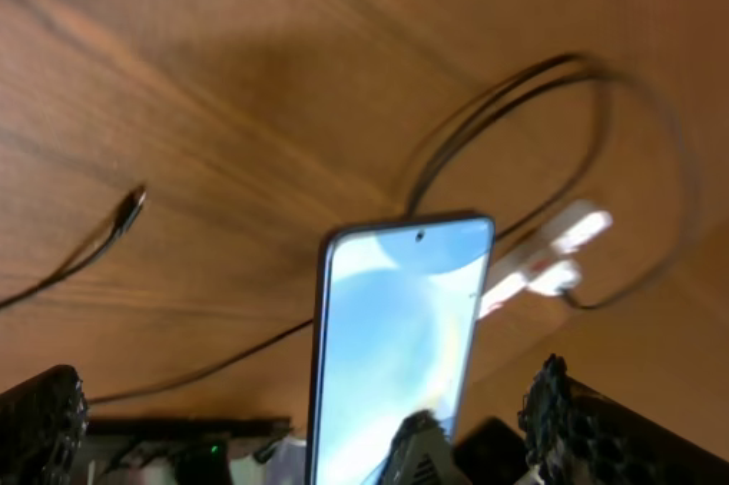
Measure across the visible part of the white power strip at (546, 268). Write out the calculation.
Physical size ~ 6.7 cm
Endpoints: (524, 238), (561, 289)
Apparent size = sqrt((561 - 524)**2 + (289 - 238)**2) = 63 px
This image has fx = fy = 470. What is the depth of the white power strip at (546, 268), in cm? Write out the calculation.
Depth = focal length * physical size / apparent size = 470 * 6.7 / 63 = 50.0 cm
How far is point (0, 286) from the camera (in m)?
0.303
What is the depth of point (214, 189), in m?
0.309
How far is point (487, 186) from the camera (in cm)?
42.2
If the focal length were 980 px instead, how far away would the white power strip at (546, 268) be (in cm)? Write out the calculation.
Depth = focal length * physical size / apparent size = 980 * 6.7 / 63 = 104.2 cm
